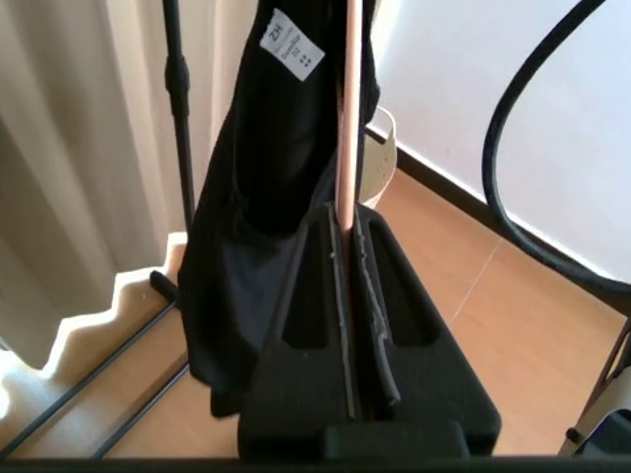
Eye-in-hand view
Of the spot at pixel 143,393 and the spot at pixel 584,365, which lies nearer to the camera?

The spot at pixel 143,393 is the nearer one.

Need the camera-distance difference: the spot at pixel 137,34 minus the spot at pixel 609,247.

-0.63 meters, approximately.

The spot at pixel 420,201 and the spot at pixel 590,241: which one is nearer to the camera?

It looks like the spot at pixel 590,241 is nearer.

